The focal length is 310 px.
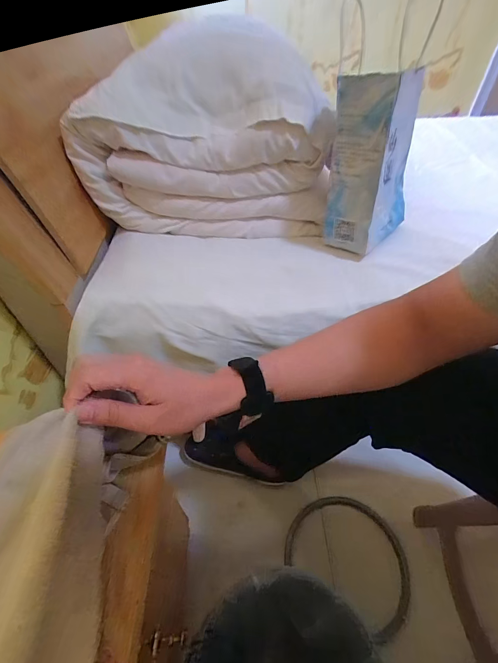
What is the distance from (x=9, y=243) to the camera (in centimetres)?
45.4

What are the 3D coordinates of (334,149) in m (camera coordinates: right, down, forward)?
(0.147, -0.311, 0.537)

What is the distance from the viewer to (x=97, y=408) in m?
0.258

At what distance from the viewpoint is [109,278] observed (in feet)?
1.814

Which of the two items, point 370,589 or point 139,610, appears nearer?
point 139,610

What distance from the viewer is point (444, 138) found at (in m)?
1.149

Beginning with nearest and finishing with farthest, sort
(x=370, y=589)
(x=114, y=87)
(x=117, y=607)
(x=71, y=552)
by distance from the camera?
1. (x=71, y=552)
2. (x=117, y=607)
3. (x=114, y=87)
4. (x=370, y=589)

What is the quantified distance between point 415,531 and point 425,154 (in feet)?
3.765

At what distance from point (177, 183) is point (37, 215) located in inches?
9.70

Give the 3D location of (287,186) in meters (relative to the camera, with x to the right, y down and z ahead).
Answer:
(0.077, -0.292, 0.633)

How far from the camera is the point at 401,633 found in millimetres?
615

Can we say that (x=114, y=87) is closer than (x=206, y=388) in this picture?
No

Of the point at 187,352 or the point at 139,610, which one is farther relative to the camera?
the point at 187,352

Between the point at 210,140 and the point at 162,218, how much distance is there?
0.177 meters

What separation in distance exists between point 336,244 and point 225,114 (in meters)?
0.319

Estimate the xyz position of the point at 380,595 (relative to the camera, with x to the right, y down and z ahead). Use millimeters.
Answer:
(273, 549, 653)

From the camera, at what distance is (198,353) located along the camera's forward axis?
1.867ft

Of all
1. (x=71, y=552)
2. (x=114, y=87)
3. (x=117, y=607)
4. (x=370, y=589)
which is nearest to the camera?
(x=71, y=552)

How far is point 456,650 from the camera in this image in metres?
0.590

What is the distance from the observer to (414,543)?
2.309 feet

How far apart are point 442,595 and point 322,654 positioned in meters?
0.324

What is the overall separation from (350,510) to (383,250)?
0.589m

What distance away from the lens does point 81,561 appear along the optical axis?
0.247m
